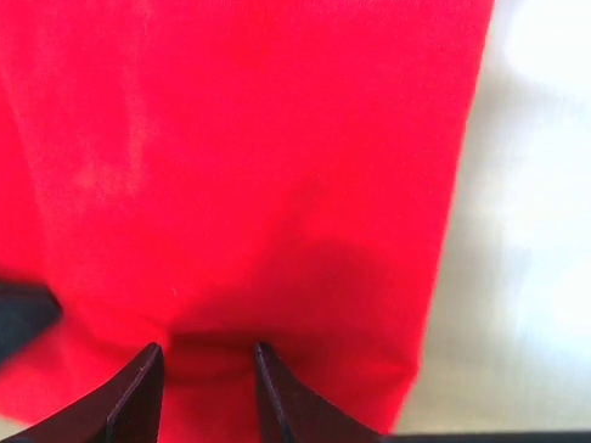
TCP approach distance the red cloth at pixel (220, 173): 2.9 cm
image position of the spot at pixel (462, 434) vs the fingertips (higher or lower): lower
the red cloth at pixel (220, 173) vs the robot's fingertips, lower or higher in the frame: higher
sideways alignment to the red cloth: 0.5 cm to the right
